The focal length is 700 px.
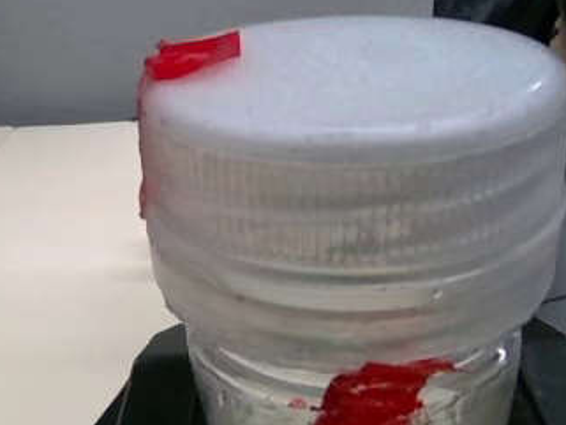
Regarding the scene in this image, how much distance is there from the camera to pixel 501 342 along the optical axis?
6.0cm

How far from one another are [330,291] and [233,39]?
2.7 cm

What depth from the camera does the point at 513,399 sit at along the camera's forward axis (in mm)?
66

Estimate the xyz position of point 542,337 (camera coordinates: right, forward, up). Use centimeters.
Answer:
(2.7, 7.1, -1.3)

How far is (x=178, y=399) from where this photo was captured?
6.6cm

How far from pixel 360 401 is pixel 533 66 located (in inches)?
1.28

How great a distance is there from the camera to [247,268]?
54mm

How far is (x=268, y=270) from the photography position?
54 millimetres

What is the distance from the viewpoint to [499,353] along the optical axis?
0.060m

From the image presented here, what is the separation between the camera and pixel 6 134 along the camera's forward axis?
623 mm

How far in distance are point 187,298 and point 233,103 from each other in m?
0.017

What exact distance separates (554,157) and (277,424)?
0.106ft

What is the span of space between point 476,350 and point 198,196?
27 millimetres

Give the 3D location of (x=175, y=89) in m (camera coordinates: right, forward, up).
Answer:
(-0.009, 0.059, 0.010)

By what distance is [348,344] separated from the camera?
55mm

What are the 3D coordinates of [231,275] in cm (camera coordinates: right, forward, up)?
(-0.4, 5.5, -0.5)

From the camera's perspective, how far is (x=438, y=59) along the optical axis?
0.211 feet
